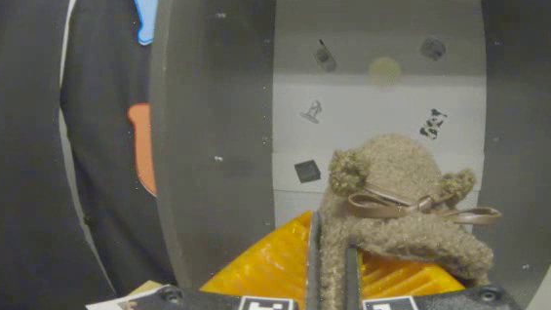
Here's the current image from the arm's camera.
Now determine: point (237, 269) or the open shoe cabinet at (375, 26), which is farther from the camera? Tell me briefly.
the open shoe cabinet at (375, 26)
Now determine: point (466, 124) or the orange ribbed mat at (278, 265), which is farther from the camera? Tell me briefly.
point (466, 124)
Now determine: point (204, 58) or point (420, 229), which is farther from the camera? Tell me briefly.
point (204, 58)
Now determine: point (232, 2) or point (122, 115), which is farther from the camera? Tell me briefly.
point (122, 115)
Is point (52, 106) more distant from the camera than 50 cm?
yes
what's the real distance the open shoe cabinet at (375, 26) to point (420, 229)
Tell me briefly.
Estimated: 43.4 cm.
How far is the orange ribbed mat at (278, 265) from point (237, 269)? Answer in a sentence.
I'd say 1.5 cm.
